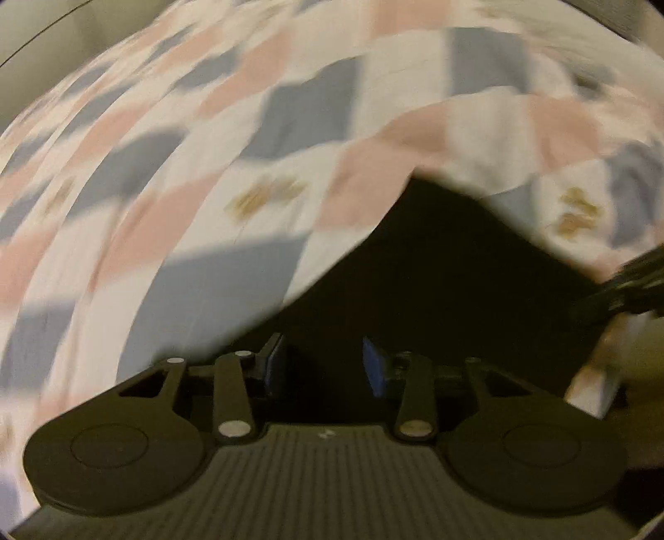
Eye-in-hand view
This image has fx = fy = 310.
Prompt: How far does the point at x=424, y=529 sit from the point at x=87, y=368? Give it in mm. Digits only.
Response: 308

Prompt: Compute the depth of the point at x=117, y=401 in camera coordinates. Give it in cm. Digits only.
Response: 6.4

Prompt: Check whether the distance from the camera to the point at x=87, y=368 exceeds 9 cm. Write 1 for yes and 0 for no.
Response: 1

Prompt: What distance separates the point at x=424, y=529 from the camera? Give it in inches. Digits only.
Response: 1.4

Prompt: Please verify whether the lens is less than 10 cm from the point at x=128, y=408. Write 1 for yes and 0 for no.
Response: 1

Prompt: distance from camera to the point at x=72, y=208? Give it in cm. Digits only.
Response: 30.7

